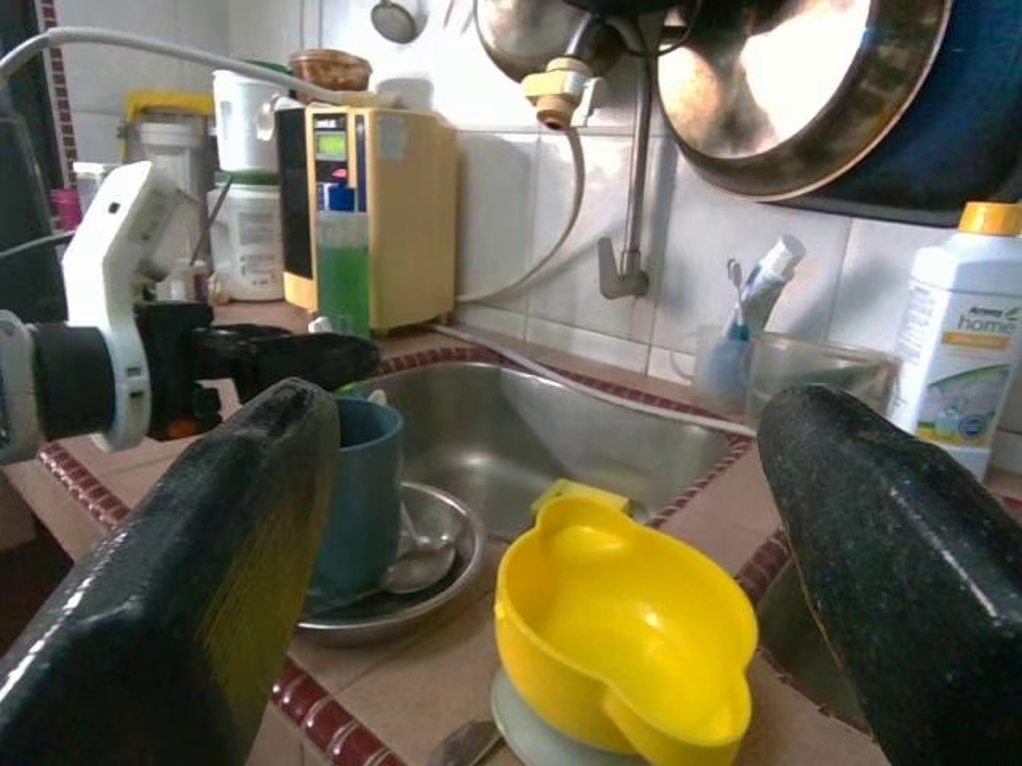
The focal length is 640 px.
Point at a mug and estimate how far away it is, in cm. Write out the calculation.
Position in the image: (363, 514)
Opposite edges: (348, 595), (378, 404)
Size in pixels = √((378 - 348)² + (595 - 404)²) = 193 px
Real size ≈ 10.6 cm
Depth = focal length · real size / size in pixels = 640 · 10.6 / 193 = 35.2 cm
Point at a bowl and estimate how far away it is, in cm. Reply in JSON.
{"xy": [626, 634], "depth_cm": 30.0}
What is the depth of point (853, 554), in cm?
7.4
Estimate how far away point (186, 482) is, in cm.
6.7
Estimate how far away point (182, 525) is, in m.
0.061
